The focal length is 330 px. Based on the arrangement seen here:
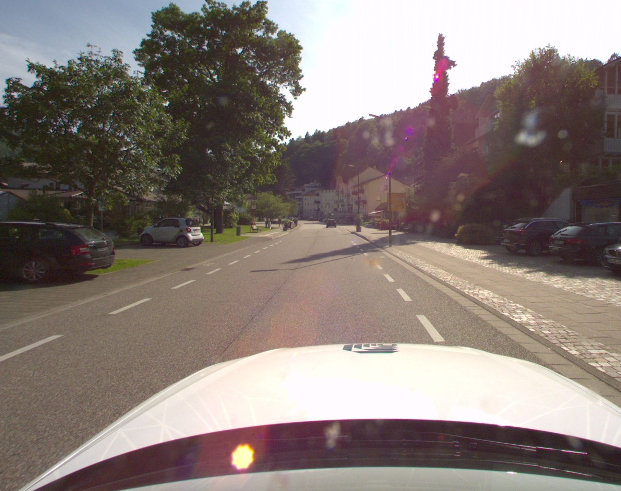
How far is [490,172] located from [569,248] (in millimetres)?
14566

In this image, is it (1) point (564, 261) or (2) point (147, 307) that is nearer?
(2) point (147, 307)

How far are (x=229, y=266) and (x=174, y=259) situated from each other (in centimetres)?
319

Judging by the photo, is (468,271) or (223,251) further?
(223,251)

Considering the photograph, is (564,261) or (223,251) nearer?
(564,261)

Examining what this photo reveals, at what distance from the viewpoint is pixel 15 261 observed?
9.12 m

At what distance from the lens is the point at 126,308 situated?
6733mm

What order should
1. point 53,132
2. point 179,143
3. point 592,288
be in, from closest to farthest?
point 592,288 → point 53,132 → point 179,143

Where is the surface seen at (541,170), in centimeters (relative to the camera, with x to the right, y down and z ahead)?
(1613, -507, 2048)

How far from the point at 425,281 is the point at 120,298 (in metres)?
6.52

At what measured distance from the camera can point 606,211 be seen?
1470cm

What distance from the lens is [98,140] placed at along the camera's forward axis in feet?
37.3

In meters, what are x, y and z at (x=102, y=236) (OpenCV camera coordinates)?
(-5.42, -0.27, 10.01)

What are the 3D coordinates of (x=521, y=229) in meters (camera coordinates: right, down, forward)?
(8.75, -0.60, 12.48)

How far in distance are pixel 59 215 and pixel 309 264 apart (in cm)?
1433

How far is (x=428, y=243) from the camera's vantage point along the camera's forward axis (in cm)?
1879

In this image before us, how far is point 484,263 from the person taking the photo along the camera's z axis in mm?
10718

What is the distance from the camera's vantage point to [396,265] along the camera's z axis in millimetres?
10716

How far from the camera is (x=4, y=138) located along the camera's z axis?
10206 mm

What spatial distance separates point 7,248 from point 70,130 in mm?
3689

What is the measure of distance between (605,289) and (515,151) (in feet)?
62.9

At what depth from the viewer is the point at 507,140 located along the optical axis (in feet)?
72.7

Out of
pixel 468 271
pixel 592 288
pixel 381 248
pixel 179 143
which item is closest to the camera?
pixel 592 288
